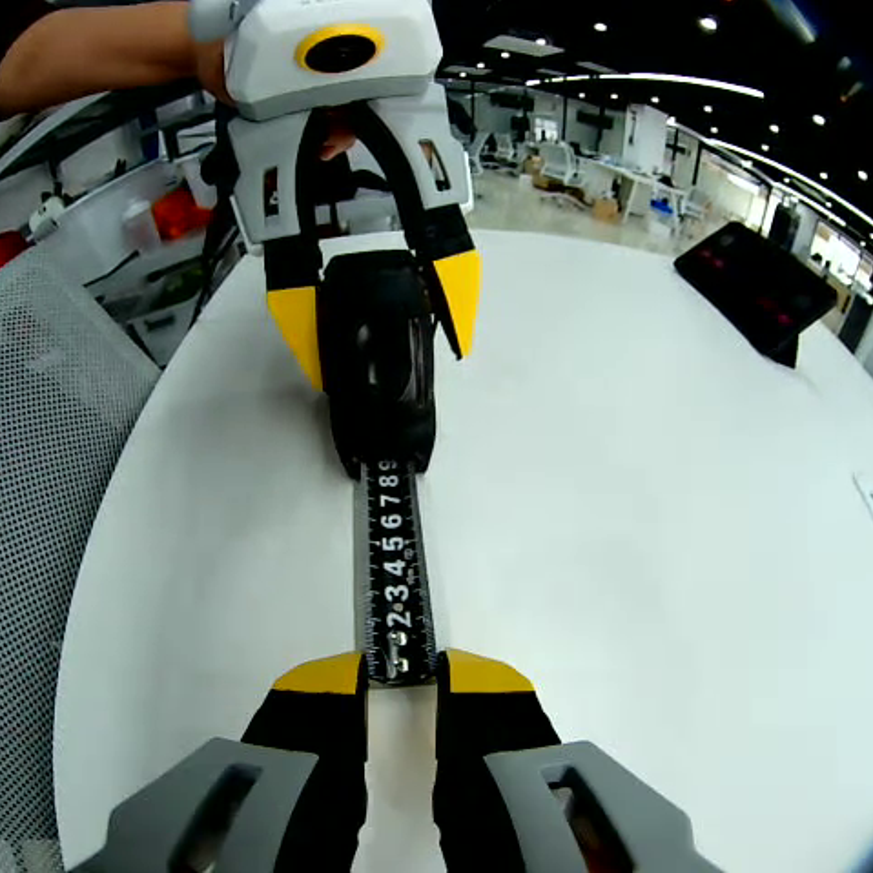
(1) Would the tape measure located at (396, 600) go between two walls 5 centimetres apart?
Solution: yes
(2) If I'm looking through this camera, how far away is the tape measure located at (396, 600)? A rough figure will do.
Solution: roughly 13 centimetres
